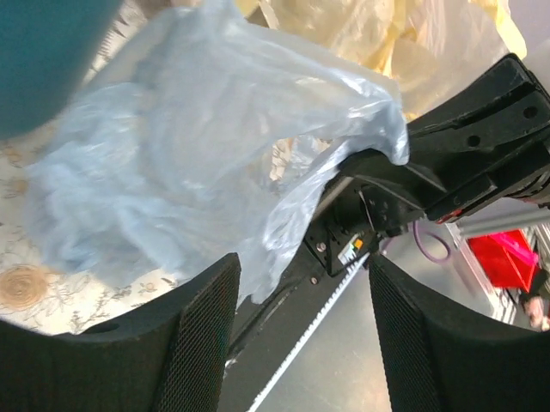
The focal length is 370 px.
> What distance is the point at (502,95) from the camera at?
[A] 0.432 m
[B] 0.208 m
B
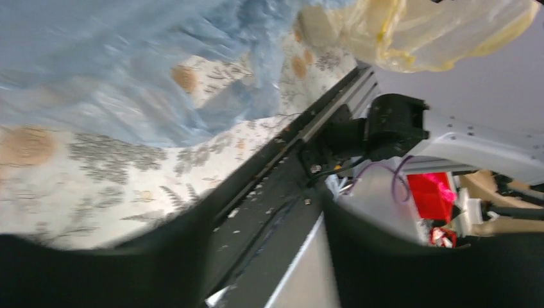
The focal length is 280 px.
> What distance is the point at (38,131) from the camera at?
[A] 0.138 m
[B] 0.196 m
B
